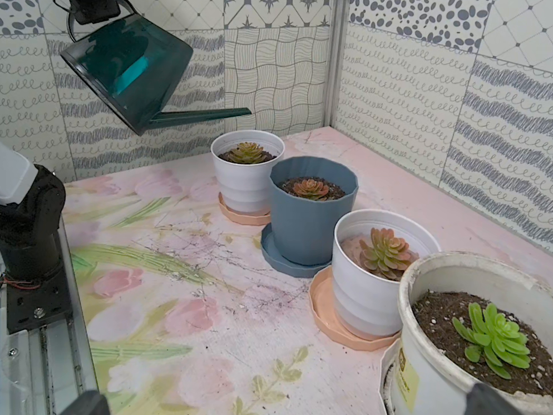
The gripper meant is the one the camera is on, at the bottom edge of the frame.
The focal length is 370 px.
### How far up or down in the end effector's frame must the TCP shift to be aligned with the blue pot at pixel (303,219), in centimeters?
18.0 centimeters down

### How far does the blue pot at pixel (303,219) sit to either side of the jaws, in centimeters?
2.7 centimeters right

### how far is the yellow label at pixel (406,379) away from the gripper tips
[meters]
0.313 meters

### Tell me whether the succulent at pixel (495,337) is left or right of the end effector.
right

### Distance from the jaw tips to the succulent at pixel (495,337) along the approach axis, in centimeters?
18.5 centimeters

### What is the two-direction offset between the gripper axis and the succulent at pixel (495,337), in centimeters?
19.1 centimeters right, 17.1 centimeters down

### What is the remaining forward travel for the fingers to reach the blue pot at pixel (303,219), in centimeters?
39.4 centimeters

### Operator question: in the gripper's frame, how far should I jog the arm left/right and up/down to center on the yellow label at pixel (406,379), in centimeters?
11.9 centimeters right, 22.2 centimeters down

